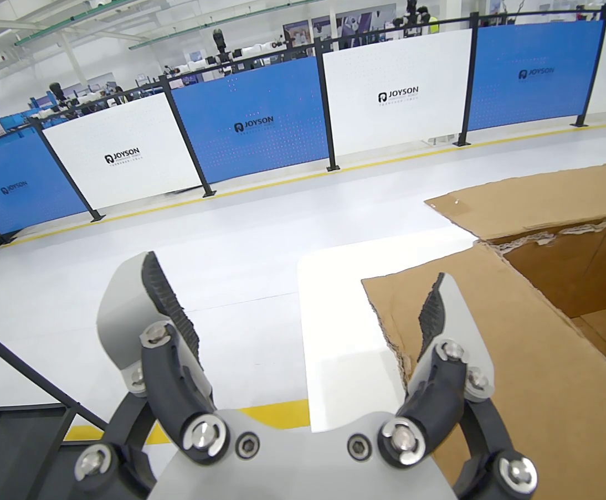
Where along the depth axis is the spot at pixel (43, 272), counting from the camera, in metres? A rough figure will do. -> 2.1
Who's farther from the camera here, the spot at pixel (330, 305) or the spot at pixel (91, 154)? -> spot at pixel (91, 154)
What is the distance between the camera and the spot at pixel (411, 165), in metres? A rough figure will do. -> 2.7
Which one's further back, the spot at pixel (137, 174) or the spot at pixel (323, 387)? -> spot at pixel (137, 174)
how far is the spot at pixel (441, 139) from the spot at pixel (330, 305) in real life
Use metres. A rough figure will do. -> 3.4
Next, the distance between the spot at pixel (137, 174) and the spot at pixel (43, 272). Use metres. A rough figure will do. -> 1.3
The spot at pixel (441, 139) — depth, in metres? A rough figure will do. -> 3.1
